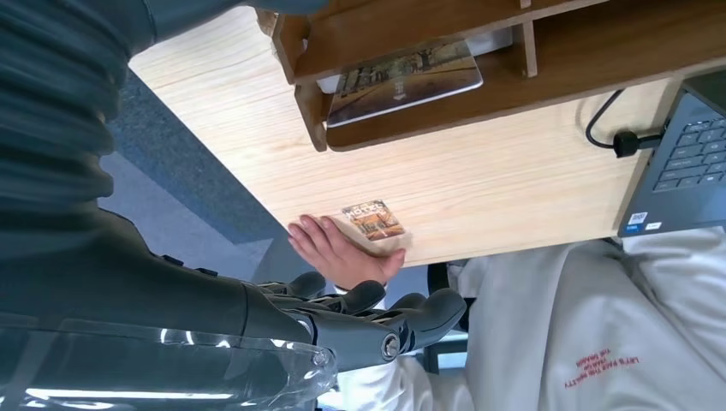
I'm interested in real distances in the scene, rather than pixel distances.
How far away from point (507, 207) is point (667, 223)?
0.675 ft

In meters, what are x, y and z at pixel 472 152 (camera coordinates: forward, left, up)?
(0.377, -0.113, 0.059)

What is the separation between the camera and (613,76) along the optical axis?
14.4 centimetres

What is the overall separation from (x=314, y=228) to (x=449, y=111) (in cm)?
34.3

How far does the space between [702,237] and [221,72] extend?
0.618 meters

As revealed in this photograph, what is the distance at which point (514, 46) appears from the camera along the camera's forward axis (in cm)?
16.6

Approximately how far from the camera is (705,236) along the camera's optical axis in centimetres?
48.6

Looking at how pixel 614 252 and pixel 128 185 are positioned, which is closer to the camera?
pixel 614 252

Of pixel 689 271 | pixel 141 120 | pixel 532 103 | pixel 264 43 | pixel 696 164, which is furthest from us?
pixel 141 120

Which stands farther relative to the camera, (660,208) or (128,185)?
(128,185)

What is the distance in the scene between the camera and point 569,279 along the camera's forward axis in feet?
1.826

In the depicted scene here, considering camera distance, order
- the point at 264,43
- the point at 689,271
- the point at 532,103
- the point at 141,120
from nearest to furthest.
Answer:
the point at 532,103
the point at 264,43
the point at 689,271
the point at 141,120

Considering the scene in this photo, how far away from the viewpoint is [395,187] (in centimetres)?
42.6

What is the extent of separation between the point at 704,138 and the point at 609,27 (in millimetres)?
271

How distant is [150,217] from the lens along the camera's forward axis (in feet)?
5.810

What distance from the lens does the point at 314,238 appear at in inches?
19.45

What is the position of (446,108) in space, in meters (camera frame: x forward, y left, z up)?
(0.164, -0.038, 0.046)

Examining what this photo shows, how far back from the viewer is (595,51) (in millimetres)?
154

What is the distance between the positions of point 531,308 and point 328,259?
0.319 meters

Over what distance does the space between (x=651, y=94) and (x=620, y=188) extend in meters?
0.140

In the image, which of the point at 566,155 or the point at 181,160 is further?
the point at 181,160

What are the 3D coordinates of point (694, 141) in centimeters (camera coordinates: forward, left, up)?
(33.9, -30.9, 6.4)

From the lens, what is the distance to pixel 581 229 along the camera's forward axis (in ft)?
1.620
